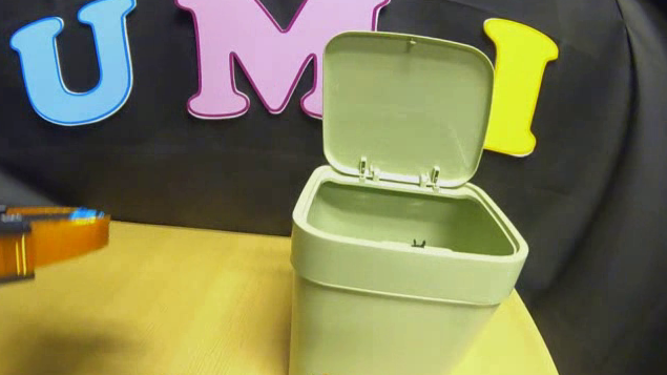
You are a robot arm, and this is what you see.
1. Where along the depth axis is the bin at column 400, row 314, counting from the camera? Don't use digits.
twenty-five centimetres
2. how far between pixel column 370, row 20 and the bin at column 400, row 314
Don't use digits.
forty-nine centimetres
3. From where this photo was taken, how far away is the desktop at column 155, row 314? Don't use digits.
forty-five centimetres
